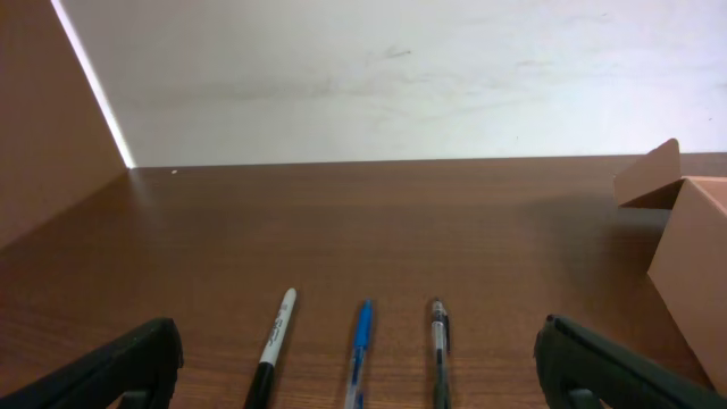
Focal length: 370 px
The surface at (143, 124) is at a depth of 647 mm.
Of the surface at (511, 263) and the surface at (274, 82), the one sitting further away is the surface at (274, 82).
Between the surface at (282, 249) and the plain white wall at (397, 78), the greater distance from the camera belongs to the plain white wall at (397, 78).
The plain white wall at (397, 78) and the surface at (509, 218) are 267 mm apart.
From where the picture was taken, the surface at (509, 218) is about 443 mm away.
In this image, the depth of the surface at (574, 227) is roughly 415 mm.
